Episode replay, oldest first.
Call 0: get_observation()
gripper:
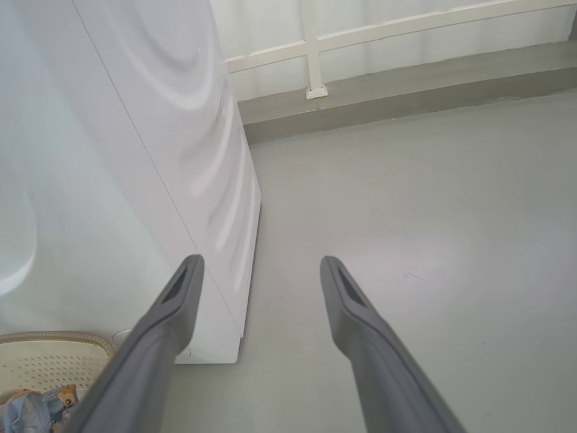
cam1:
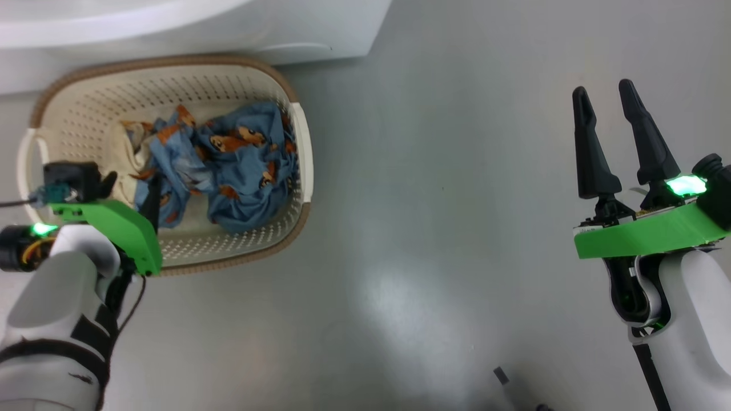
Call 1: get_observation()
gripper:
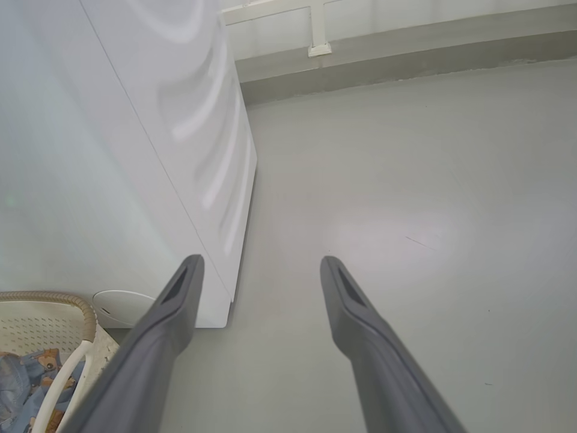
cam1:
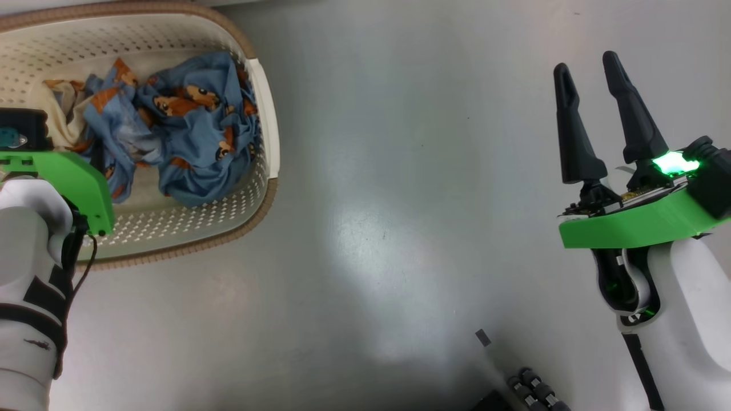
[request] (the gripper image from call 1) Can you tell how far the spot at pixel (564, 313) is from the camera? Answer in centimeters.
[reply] 38.8cm
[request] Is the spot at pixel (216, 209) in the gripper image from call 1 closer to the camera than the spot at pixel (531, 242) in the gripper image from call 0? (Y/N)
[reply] Y
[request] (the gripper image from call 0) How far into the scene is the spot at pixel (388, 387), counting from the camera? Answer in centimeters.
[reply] 6.3cm
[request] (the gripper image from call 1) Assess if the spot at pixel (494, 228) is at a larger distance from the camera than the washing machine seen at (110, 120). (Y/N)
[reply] Y
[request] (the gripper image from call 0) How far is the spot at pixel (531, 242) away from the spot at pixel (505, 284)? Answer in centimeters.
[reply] 10.9cm
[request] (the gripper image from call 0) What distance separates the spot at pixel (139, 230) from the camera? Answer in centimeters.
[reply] 24.1cm
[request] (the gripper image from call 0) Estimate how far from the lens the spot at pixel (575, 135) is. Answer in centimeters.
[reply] 75.3cm
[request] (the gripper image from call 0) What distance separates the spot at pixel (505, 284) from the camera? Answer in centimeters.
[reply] 48.4cm
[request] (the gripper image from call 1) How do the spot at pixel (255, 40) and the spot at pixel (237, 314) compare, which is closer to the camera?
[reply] the spot at pixel (237, 314)
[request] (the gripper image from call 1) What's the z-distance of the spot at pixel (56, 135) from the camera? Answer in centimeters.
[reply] 18.9cm
